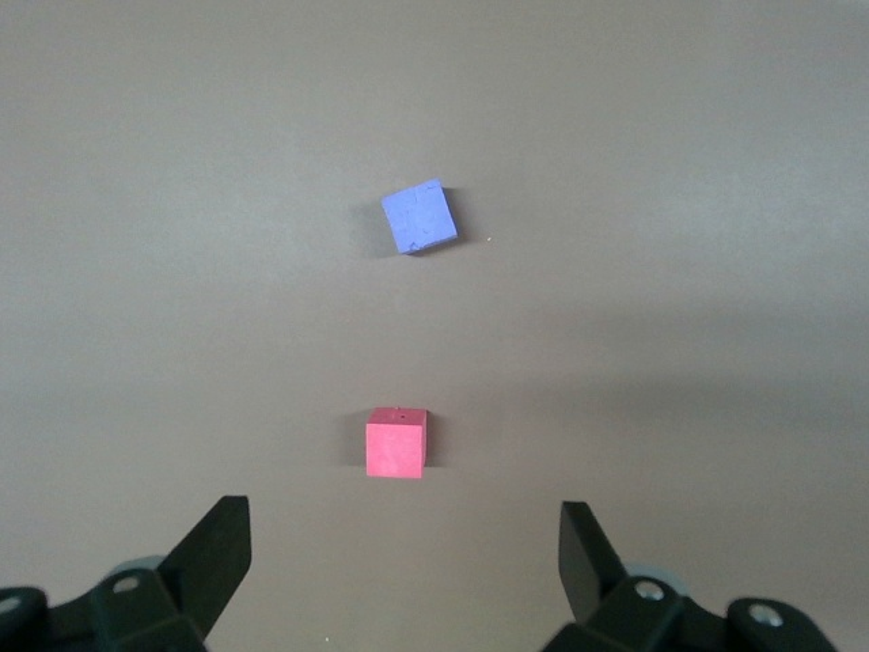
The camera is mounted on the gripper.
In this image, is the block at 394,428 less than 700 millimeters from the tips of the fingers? Yep.
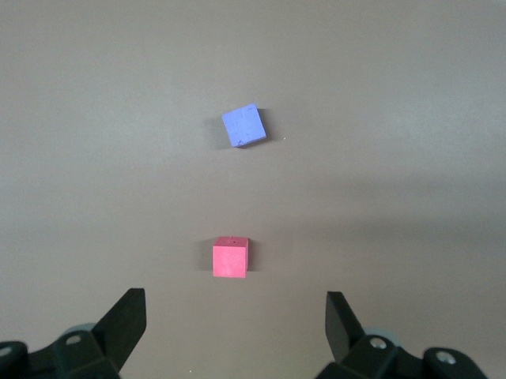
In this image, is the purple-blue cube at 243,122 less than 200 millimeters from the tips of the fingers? Nope.
